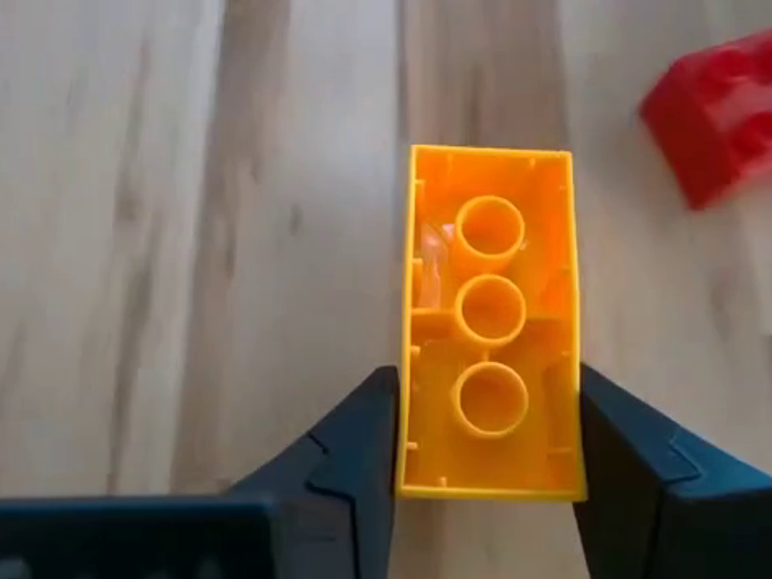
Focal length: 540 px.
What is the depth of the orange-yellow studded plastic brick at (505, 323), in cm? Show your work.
Real size ≈ 3.0 cm
Edge pixels: (404, 321), (578, 325)
Apparent size = sqrt((578 - 404)^2 + (325 - 321)^2) = 174 px
Depth = focal length * real size / apparent size = 540 * 3.0 / 174 = 9.3 cm
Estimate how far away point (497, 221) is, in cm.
10.0
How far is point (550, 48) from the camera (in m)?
0.14
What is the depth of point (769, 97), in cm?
12.3
